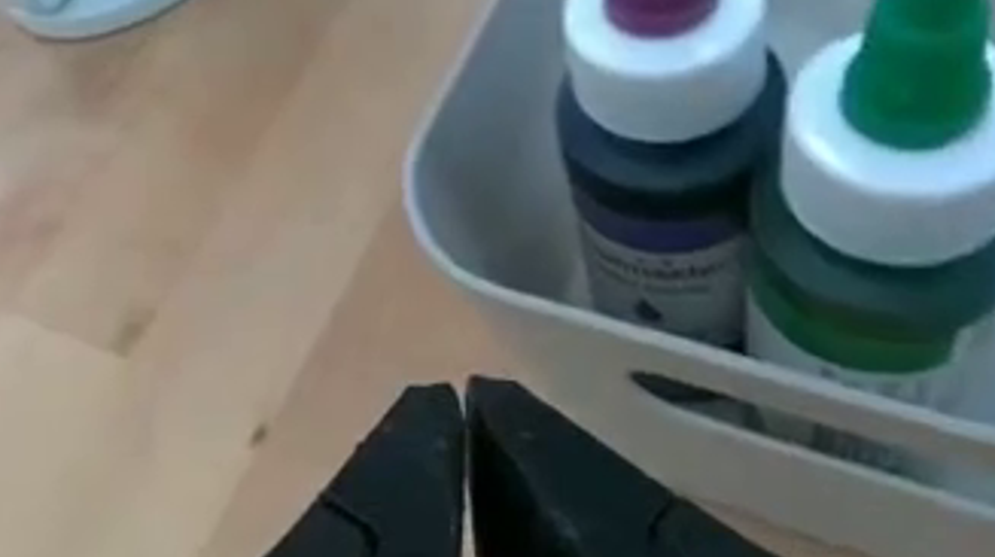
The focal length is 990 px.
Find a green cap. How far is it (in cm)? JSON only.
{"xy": [917, 74], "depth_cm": 10.6}
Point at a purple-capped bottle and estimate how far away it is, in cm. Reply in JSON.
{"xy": [673, 89], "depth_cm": 13.0}
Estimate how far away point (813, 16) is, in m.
0.249
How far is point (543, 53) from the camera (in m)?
0.191
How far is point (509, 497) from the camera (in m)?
0.086
